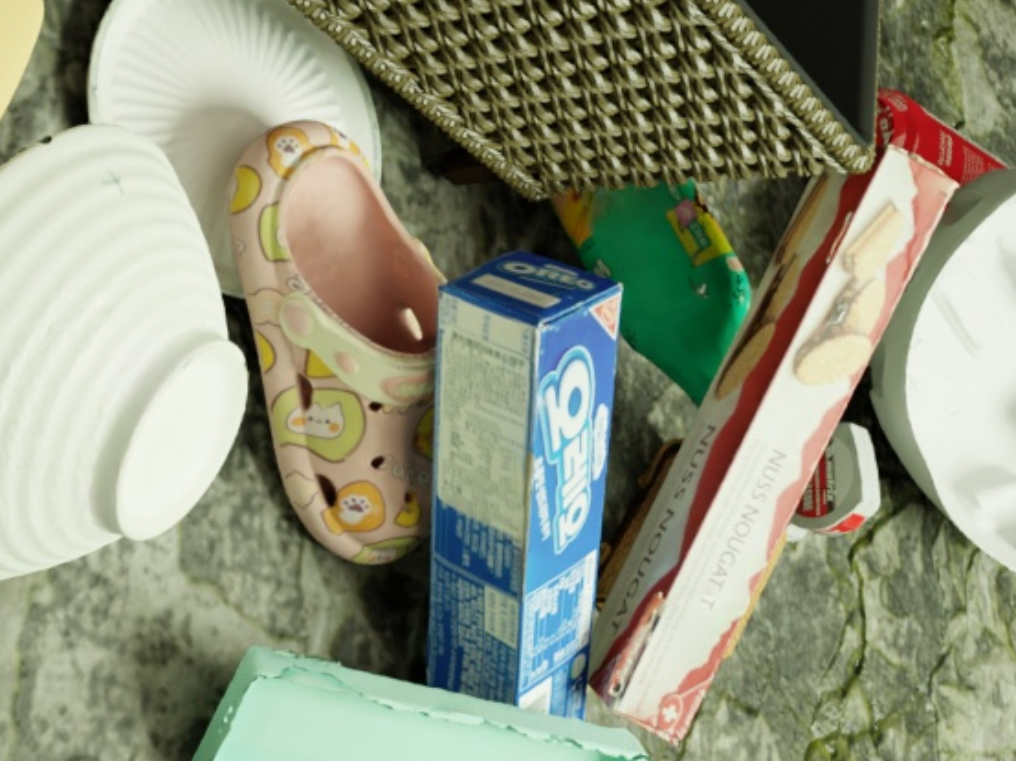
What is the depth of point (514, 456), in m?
0.677
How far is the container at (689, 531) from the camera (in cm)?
85.7
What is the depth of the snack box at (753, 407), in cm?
75.2
